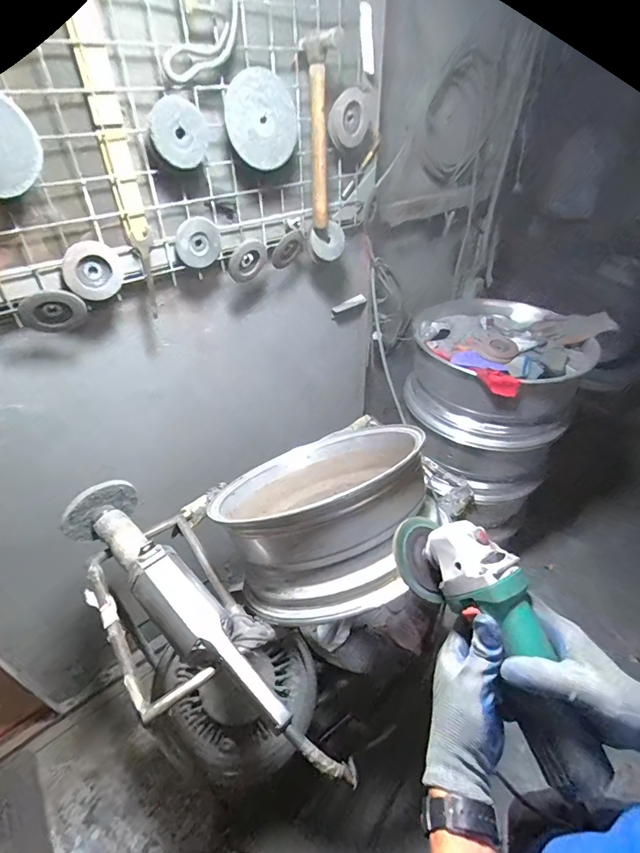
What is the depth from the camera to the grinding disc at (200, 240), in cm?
80.7
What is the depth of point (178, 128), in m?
0.68
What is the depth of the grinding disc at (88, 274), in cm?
71.9
